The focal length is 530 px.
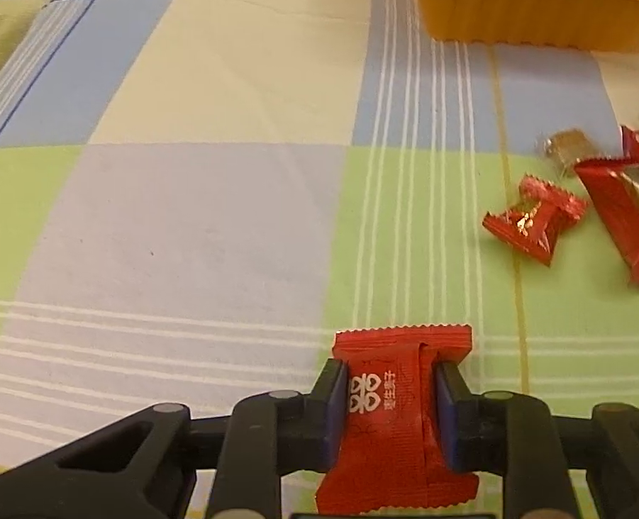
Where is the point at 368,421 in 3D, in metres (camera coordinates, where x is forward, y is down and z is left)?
(0.144, 0.046, -0.013)

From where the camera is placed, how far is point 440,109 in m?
0.268

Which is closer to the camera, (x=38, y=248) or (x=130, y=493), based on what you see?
(x=130, y=493)

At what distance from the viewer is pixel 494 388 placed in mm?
185

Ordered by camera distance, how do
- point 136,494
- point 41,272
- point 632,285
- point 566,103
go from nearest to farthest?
point 136,494
point 632,285
point 41,272
point 566,103

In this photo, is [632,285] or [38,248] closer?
[632,285]

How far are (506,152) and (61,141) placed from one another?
0.246 meters

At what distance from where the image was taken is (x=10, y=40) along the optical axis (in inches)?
31.40

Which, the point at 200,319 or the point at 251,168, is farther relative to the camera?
the point at 251,168

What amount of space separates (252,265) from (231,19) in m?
0.196

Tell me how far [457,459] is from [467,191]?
0.161 metres

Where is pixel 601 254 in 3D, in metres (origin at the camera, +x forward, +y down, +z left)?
(0.213, -0.002, -0.125)

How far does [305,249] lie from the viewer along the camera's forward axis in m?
0.225

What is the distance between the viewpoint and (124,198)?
0.816ft

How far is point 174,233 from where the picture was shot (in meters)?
0.234

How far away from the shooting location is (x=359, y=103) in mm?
273

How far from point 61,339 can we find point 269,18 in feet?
0.781

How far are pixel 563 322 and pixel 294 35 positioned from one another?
23.5 cm

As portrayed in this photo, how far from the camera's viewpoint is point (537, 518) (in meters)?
0.059

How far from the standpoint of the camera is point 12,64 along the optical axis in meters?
0.329

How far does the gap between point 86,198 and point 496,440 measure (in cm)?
22.8

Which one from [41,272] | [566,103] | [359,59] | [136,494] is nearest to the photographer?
[136,494]

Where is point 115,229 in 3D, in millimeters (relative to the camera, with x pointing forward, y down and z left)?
(239, -14, 98)
